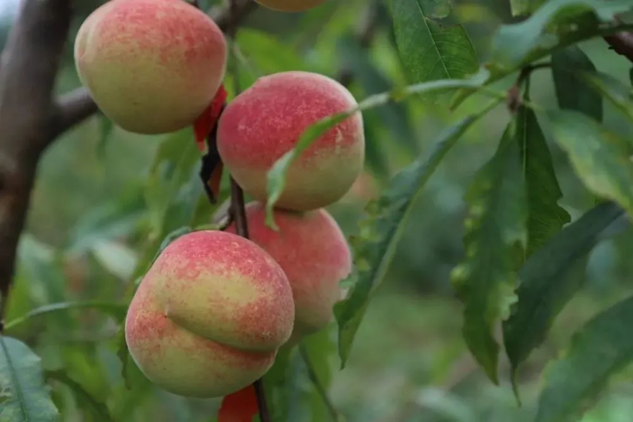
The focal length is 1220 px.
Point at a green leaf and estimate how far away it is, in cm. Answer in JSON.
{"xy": [491, 247], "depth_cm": 48.3}
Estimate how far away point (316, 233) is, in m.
0.53
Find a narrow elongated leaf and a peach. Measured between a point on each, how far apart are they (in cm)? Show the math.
Narrow elongated leaf: pixel (389, 231), depth ≈ 49.8 cm
Peach: pixel (209, 315), depth ≈ 45.0 cm
Offset in the image plane ≈ 7.6 cm
Depth offset = 49.8 - 45.0 = 4.8 cm
Total distance = √(offset in the image plane² + depth offset²) = √(7.6² + 4.8²) = 9.0 cm
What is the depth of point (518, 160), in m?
0.49
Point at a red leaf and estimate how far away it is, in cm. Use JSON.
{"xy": [209, 117], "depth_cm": 53.0}
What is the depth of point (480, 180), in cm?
48.7
